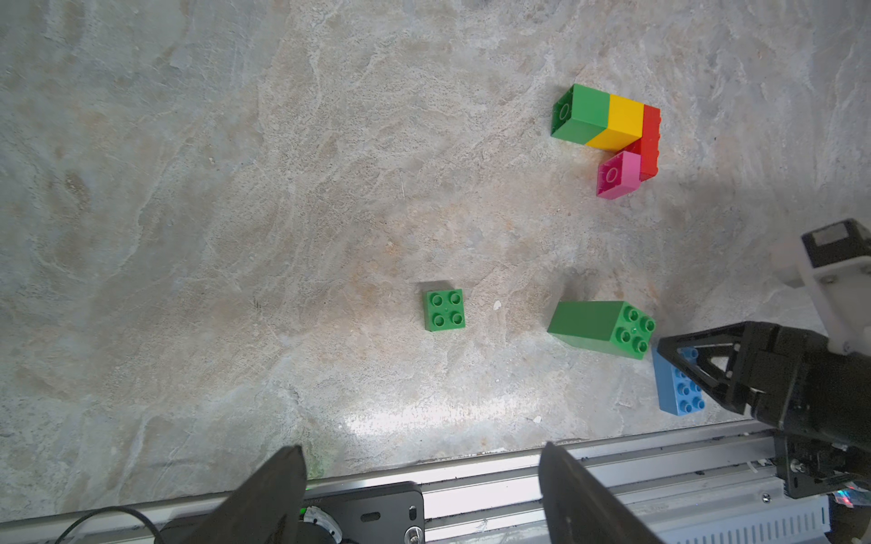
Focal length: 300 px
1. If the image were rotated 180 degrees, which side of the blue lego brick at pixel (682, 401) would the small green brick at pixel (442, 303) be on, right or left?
Right.
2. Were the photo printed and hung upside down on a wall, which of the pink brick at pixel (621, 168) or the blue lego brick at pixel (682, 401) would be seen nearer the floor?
The pink brick.
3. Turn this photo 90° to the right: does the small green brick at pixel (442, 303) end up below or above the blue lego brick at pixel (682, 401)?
Above.
